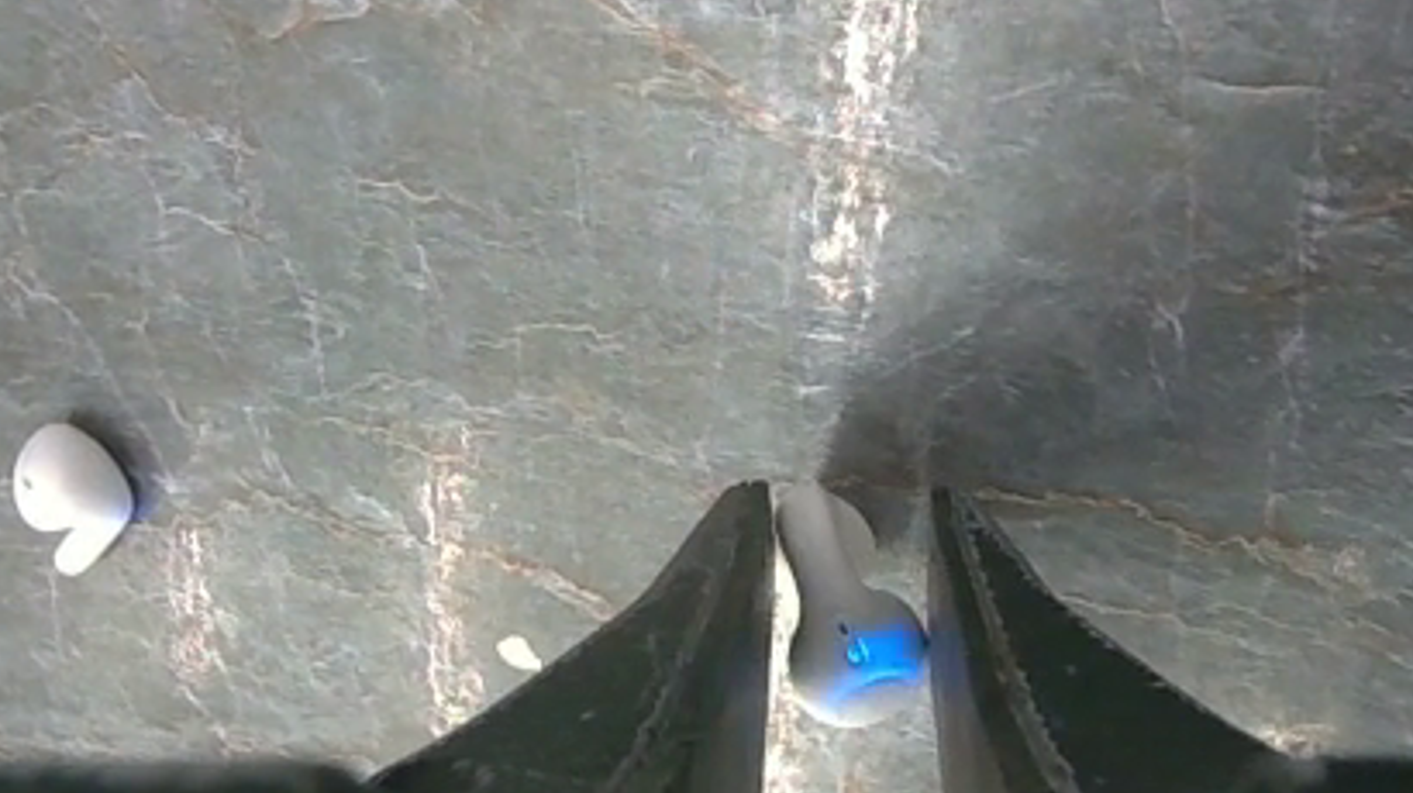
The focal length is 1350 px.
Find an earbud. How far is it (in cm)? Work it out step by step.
Pixel: (67, 484)
Opposite edges: (31, 435), (108, 546)
Size in the image = sqrt((108 - 31)**2 + (546 - 435)**2) = 135 px
Real size ~ 2.1 cm
Depth = focal length * real size / size in the image = 1350 * 2.1 / 135 = 21.0 cm
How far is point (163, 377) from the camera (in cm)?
20.3
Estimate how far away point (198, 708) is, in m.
0.24
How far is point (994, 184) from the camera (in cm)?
13.8
